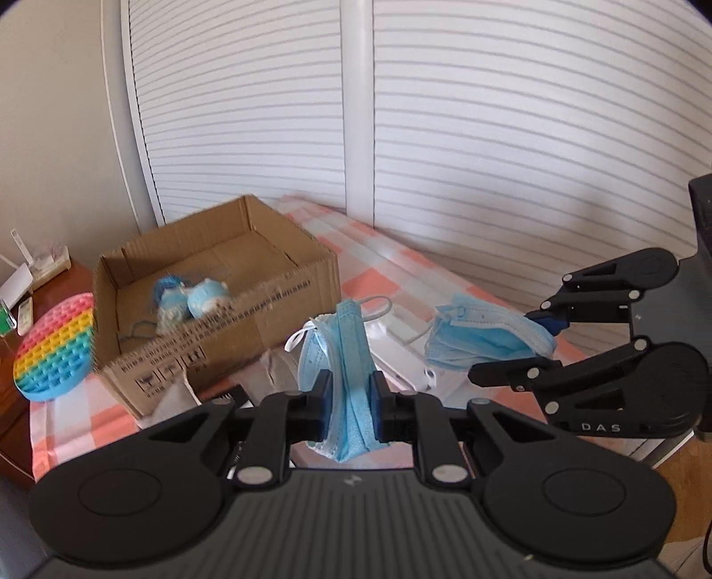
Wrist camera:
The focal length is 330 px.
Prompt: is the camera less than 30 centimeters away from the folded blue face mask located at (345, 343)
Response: Yes

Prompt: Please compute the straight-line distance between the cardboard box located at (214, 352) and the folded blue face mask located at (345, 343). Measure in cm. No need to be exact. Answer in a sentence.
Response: They're about 18 centimeters apart.

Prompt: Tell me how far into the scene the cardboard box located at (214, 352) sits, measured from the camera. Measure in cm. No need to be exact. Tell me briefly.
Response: About 28 centimeters.

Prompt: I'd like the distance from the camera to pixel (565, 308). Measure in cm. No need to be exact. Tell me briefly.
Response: Roughly 18 centimeters from the viewpoint.

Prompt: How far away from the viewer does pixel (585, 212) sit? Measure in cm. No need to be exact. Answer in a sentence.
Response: Its depth is about 37 centimeters.

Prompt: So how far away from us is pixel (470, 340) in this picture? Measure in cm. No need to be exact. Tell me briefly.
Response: 20 centimeters or so.

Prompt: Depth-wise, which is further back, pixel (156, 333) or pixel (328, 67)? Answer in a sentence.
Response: That's pixel (328, 67).

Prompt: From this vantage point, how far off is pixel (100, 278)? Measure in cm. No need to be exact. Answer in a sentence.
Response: The depth is 34 centimeters.

